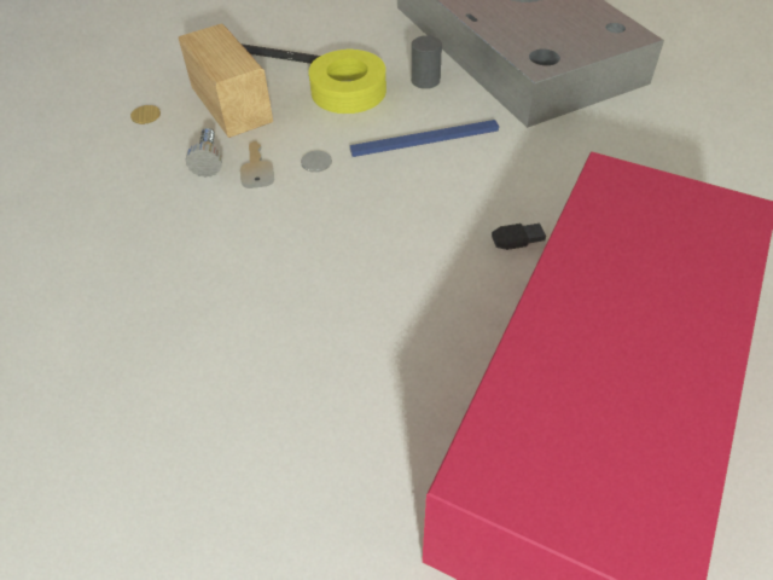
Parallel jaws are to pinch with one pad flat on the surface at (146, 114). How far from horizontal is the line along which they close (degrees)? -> 89
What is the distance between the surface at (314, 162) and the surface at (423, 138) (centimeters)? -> 8
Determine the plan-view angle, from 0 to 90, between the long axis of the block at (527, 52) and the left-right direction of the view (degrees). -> 63
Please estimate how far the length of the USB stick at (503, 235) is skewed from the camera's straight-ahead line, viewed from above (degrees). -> 80
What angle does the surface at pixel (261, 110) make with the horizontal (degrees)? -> 90
